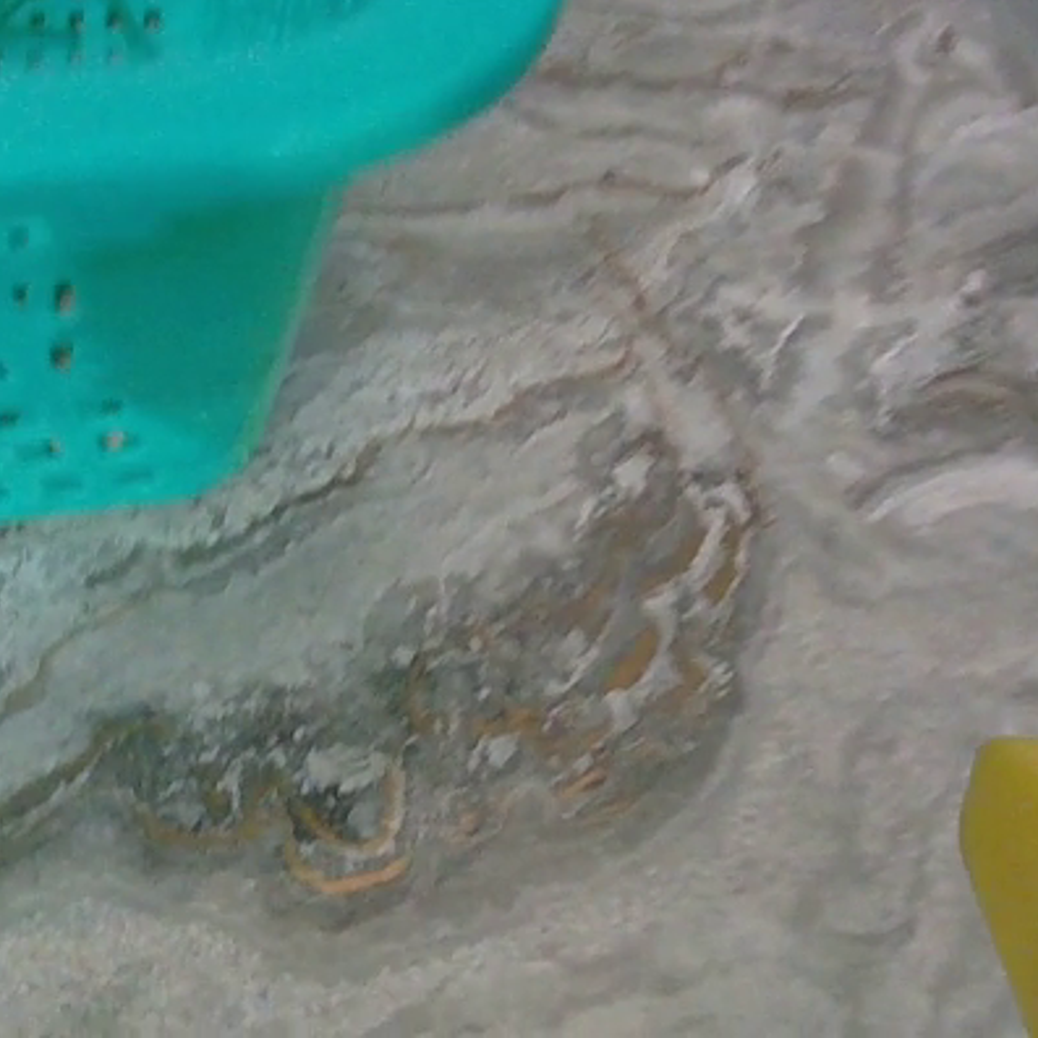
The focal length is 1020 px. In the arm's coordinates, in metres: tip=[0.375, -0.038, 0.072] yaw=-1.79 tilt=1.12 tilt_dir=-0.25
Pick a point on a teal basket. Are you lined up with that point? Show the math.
Teal basket: at (3, 82)
Going straight down, the gripper lands at: (435, 935)
Error right in the image ≈ -0.034 m
Error up in the image ≈ 0.030 m
Image right, in the arm's axes = (cos(yaw), sin(yaw)) = (cos(-1.79), sin(-1.79)) = (-0.217, -0.976)
Image up, in the arm's axes = (-sin(yaw), cos(yaw)) = (0.976, -0.217)
Move = error right × image right + error up × image up = -0.034 × (-0.217, -0.976) + 0.030 × (0.976, -0.217) = (0.037, 0.027) m
New position = tip + move = (0.375, -0.038) + (0.037, 0.027) = (0.412, -0.011) m
Length of the move = √(0.037² + 0.027²) = 0.046 m
Lined up (within 0.02 m)? 0.046 ≥ 0.02, so no
